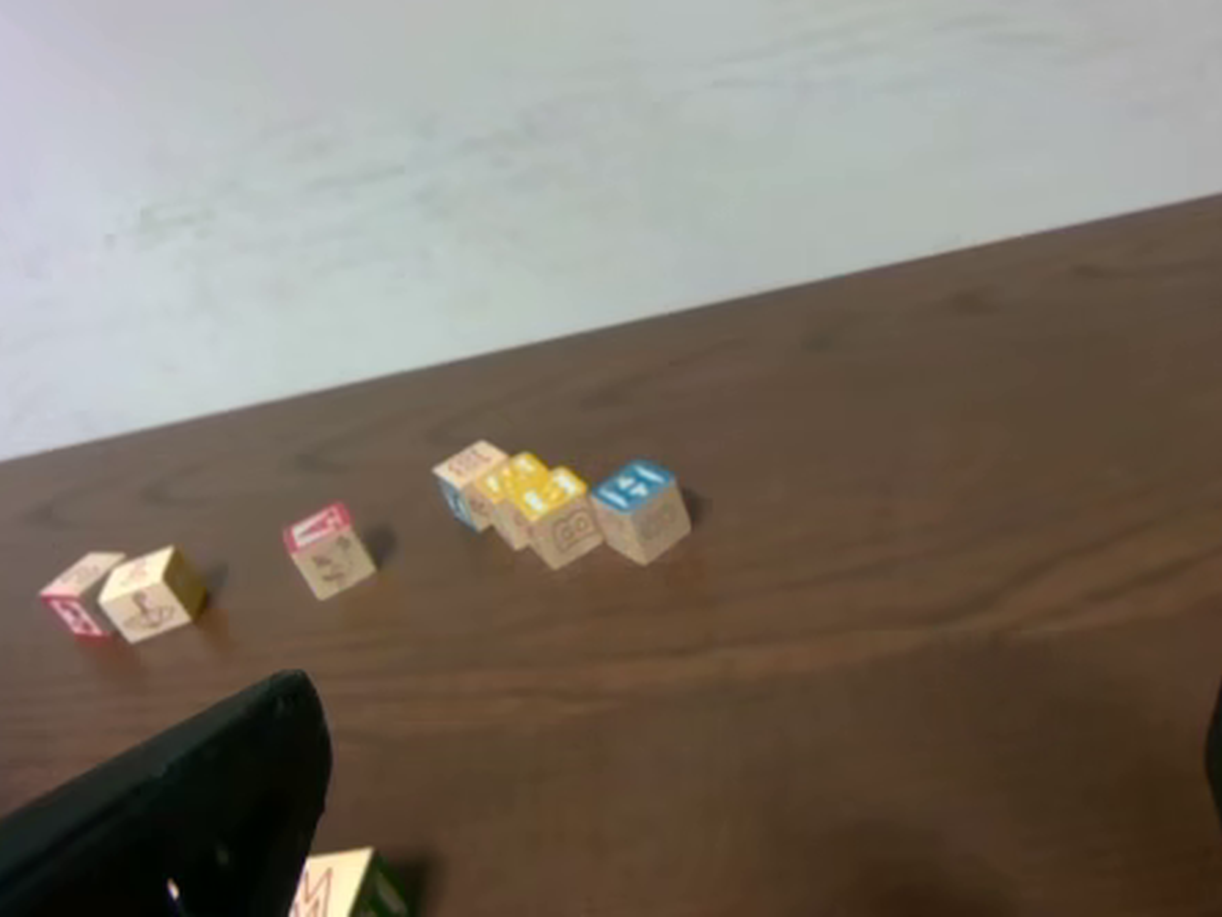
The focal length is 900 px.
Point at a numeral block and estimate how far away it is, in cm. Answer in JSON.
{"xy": [637, 499], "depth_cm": 38.1}
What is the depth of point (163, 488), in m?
0.57
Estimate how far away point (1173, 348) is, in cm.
44.1
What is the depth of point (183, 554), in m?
0.45
